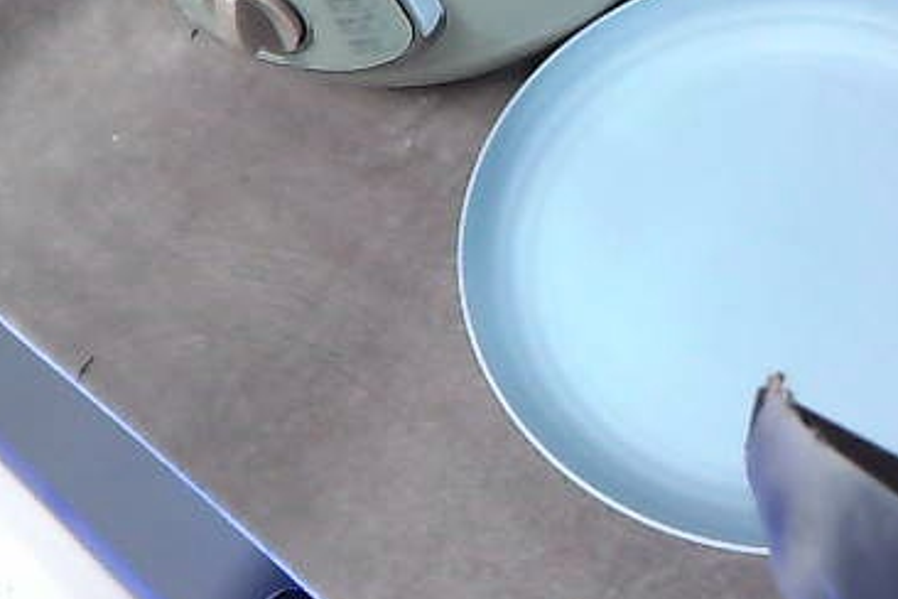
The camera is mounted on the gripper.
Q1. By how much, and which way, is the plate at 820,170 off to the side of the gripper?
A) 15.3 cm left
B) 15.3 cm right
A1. B

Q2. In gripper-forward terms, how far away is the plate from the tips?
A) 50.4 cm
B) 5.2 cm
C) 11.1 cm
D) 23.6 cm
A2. D

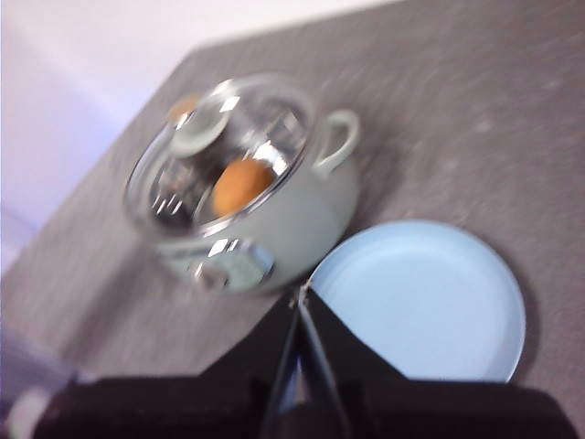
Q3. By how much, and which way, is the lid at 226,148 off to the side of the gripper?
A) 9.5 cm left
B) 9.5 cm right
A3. A

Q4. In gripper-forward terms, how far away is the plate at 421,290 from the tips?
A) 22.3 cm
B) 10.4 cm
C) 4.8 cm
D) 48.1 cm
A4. A

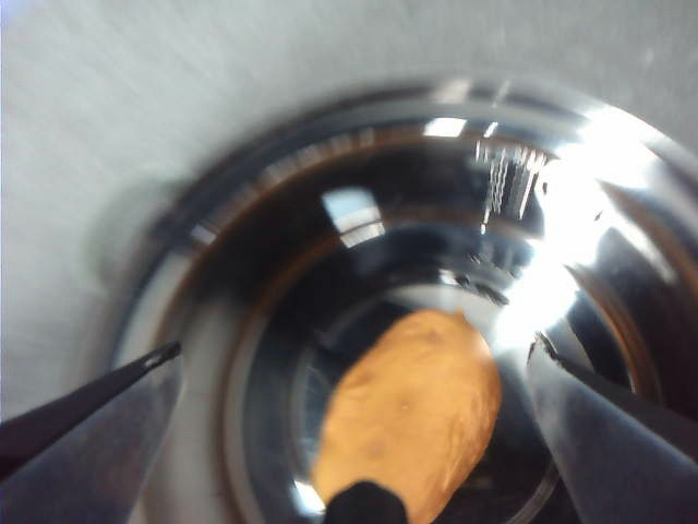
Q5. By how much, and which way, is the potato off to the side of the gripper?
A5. 1.8 cm right.

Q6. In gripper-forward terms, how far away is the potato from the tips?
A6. 2.7 cm.

